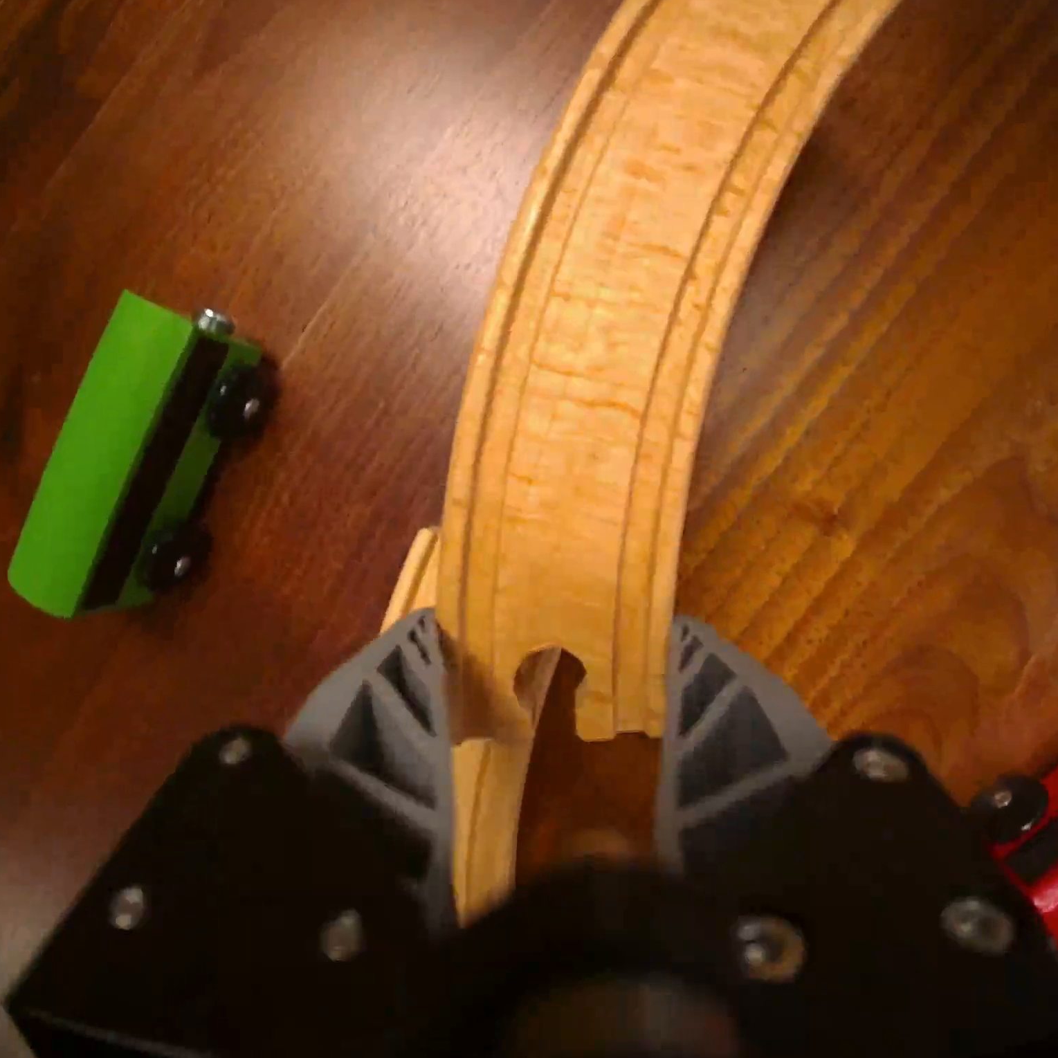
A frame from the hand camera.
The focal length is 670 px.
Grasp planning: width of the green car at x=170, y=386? 0.036 meters
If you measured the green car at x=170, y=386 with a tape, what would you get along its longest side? 0.074 meters
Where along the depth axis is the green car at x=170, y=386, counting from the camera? 0.136 meters
